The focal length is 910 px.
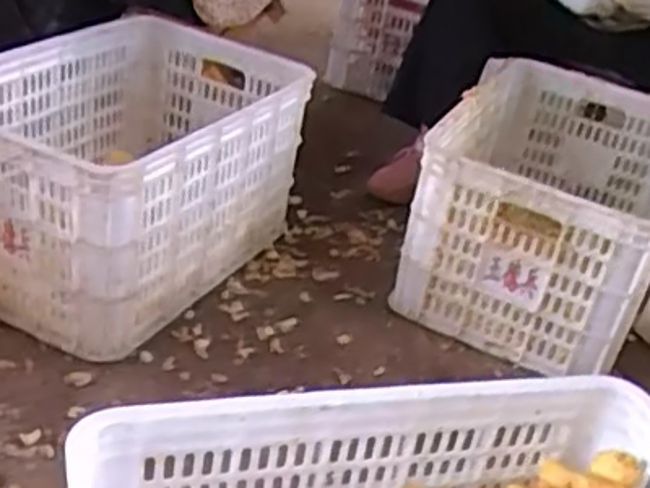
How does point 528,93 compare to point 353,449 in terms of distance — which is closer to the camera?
point 353,449

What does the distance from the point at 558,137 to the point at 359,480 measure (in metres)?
1.043

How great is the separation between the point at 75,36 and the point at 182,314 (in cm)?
47.1

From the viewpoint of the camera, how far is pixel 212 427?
2.420 ft

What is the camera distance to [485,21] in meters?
1.659

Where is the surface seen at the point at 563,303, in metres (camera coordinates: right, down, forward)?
(0.332, 0.083, 1.267)

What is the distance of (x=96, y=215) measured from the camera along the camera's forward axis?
1083 millimetres

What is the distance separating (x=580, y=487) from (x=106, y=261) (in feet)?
1.972

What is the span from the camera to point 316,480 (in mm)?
810

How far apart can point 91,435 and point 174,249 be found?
0.547 m

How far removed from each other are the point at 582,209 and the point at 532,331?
0.206 m

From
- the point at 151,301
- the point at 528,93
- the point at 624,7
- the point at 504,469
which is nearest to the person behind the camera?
the point at 504,469

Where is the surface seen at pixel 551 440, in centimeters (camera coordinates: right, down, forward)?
(21.9, 18.9, 87.9)

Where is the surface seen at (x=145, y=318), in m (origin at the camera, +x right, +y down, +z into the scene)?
(-0.241, 0.099, 1.215)

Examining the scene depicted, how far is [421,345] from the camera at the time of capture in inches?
53.06

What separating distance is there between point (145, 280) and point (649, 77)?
0.976 m

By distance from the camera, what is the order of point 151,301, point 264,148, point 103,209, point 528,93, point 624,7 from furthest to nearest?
1. point 528,93
2. point 624,7
3. point 264,148
4. point 151,301
5. point 103,209

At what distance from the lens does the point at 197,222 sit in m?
1.249

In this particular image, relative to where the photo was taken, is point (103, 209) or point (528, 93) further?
point (528, 93)

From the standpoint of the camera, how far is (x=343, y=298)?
4.621ft

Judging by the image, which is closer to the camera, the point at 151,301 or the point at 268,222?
the point at 151,301

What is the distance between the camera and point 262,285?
4.591 ft

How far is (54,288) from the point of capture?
3.714 ft
